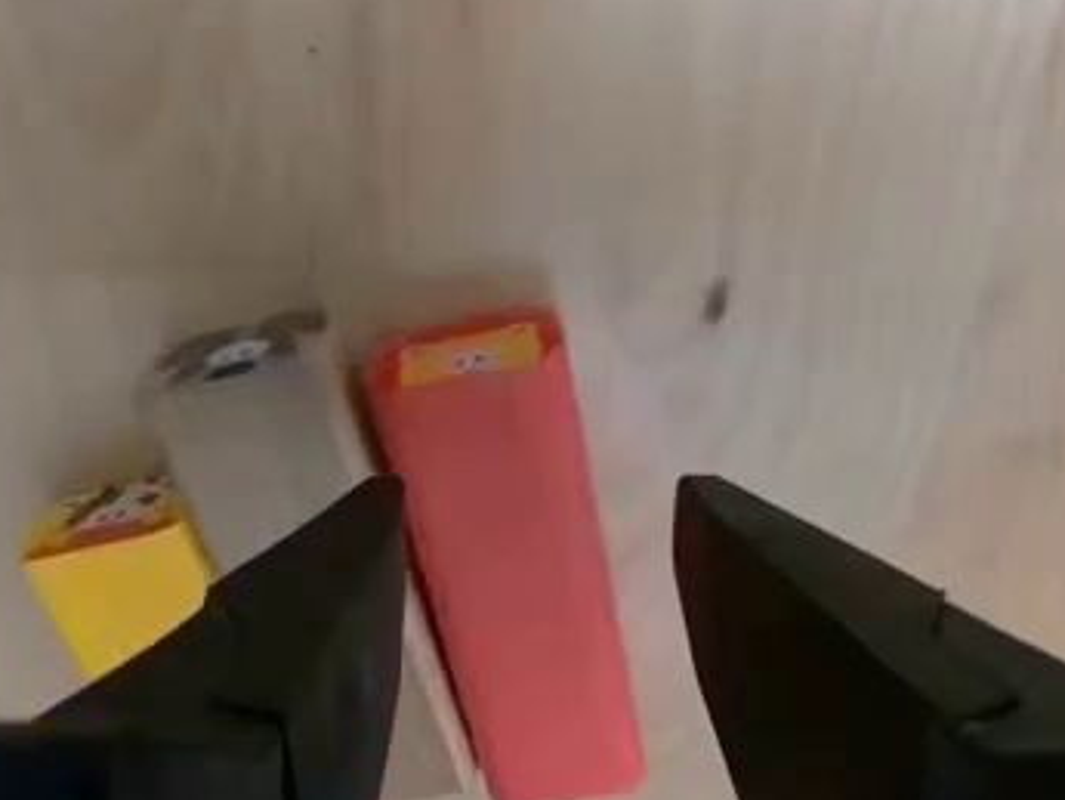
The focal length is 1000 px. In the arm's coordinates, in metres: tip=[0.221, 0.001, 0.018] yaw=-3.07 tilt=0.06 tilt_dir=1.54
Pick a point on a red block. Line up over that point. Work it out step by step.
Red block: at (473, 378)
Spot straight below the gripper: (545, 458)
Gap right in the image: about -0.008 m
Gap up in the image: about 0.010 m
Image right, in the arm's axes = (cos(yaw), sin(yaw)) = (cos(-3.07), sin(-3.07)) = (-0.997, -0.072)
Image up, in the arm's axes = (-sin(yaw), cos(yaw)) = (0.072, -0.997)
Move = gap right * image right + gap up * image up = -0.008 * (-0.997, -0.072) + 0.010 * (0.072, -0.997) = (0.009, -0.009) m
Target = tip + move = (0.221, 0.001) + (0.009, -0.009) = (0.230, -0.008) m
Length of the move = sqrt(0.009^2 + (-0.009)^2) = 0.013 m
Already lined up (within 0.02 m)? 0.013 < 0.02, so yes
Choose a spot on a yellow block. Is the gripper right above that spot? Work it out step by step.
Yellow block: at (118, 566)
Spot straight below the gripper: (545, 458)
Gap right in the image: about -0.053 m
Gap up in the image: about -0.016 m
Image right, in the arm's axes = (cos(yaw), sin(yaw)) = (cos(-3.07), sin(-3.07)) = (-0.997, -0.072)
Image up, in the arm's axes = (-sin(yaw), cos(yaw)) = (0.072, -0.997)
Move = gap right * image right + gap up * image up = -0.053 * (-0.997, -0.072) + (-0.016) * (0.072, -0.997) = (0.052, 0.020) m
Target = tip + move = (0.221, 0.001) + (0.052, 0.020) = (0.273, 0.021) m
Length of the move = sqrt(0.052^2 + 0.020^2) = 0.056 m
Lined up (within 0.02 m)? 0.056 >= 0.02, so no
